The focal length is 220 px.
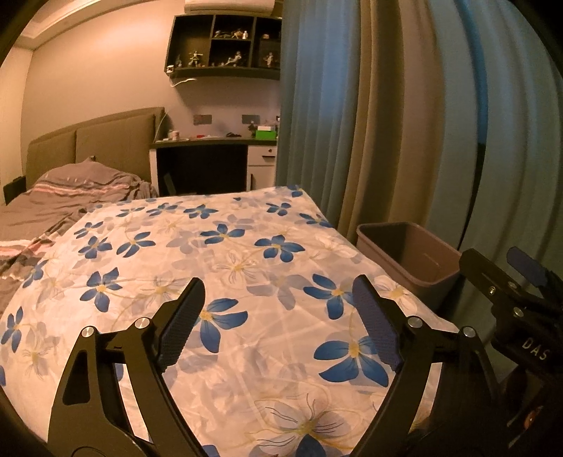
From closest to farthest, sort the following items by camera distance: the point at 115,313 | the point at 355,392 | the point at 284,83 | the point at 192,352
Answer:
the point at 355,392, the point at 192,352, the point at 115,313, the point at 284,83

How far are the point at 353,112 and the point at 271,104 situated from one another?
151.4cm

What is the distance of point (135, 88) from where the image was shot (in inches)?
53.33

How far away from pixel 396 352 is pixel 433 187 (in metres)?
0.577

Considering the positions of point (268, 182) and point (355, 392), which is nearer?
point (355, 392)

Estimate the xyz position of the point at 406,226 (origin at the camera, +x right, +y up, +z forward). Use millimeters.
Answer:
(359, -8, 533)

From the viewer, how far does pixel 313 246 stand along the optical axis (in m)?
0.462

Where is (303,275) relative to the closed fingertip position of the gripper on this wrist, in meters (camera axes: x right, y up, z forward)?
(0.042, -0.056, 0.239)

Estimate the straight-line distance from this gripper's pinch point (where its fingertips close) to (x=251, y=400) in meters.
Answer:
0.150

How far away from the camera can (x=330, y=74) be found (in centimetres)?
71.1

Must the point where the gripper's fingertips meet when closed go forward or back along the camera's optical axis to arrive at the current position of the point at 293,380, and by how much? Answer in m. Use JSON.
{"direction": "forward", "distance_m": 0.058}

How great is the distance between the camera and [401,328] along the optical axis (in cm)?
6.7

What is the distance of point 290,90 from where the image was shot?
117.7 cm

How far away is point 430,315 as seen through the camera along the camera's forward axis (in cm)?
26.1

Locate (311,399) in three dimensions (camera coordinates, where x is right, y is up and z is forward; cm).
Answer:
(3.3, -18.2, 16.5)

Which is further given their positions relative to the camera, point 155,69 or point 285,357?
point 155,69

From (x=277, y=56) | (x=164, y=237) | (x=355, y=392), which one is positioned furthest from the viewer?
(x=277, y=56)

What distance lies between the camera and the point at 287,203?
2.334 feet

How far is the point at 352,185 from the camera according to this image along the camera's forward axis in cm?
68.8

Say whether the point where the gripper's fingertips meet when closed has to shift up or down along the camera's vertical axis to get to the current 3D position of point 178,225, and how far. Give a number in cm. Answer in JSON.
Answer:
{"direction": "up", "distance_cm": 3.0}

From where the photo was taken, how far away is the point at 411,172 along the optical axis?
0.508 metres

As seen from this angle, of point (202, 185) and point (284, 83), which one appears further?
point (202, 185)

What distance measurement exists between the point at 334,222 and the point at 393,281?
1.581ft

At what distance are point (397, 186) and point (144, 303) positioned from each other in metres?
0.669

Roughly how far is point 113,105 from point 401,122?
225.7cm

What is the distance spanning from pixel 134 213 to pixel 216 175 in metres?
1.131

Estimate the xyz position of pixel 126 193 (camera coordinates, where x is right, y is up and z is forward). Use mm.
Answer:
(-1003, 202, 1138)
